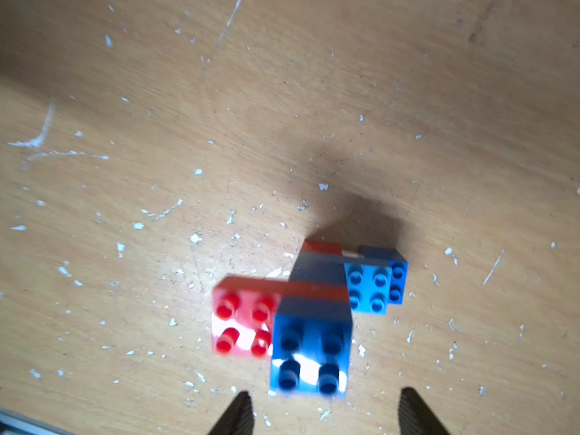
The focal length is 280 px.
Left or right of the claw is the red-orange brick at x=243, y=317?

left

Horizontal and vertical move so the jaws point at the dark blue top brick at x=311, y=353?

left 3mm, then up 5mm

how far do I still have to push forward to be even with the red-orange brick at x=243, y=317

around 37mm

